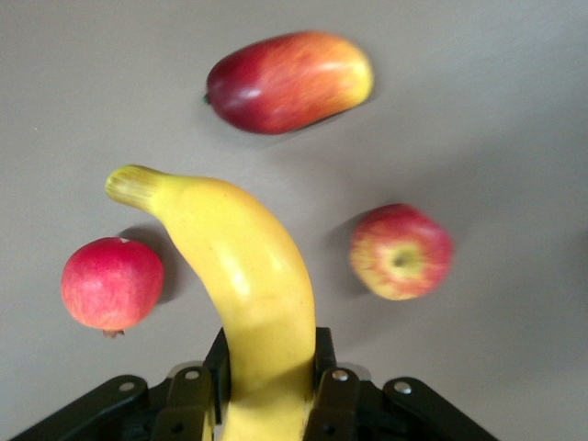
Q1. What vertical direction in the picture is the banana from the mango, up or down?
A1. down

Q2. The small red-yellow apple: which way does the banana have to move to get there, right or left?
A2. right

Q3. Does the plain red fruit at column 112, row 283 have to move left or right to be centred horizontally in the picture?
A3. right

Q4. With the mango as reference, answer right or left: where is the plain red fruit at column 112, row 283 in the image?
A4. left

